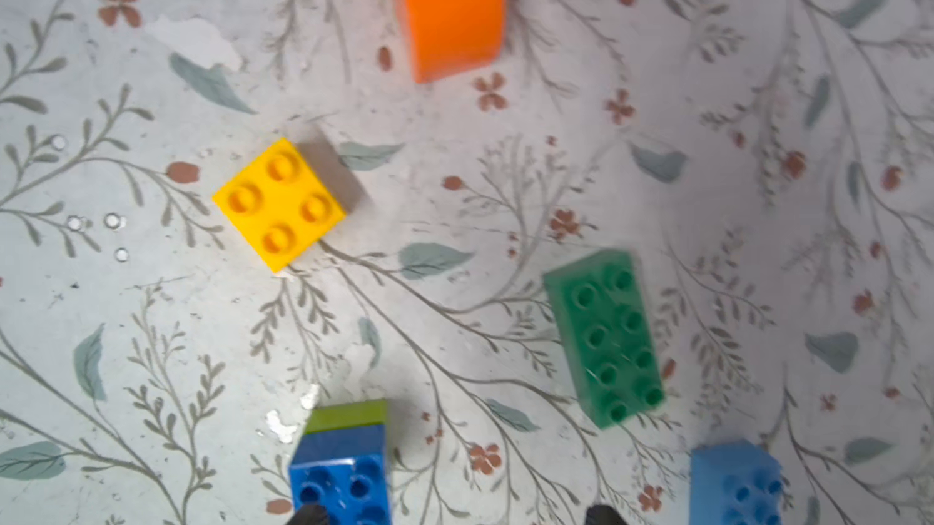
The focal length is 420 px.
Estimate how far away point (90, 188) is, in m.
0.154
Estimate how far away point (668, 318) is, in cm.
19.6
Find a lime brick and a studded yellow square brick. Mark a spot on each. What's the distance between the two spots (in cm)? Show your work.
Lime brick: at (348, 415), depth ≈ 17.0 cm
Studded yellow square brick: at (280, 203), depth ≈ 14.6 cm
Difference across the image ≈ 7.7 cm
Depth difference = 17.0 − 14.6 = 2.4 cm
Distance = √(difference across the image² + depth difference²) = √(7.7² + 2.4²) = 8.1 cm
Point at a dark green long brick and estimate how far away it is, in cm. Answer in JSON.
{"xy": [606, 337], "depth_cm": 16.6}
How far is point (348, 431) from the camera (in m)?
0.158
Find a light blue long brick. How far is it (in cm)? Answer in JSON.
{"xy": [732, 520], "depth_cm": 19.2}
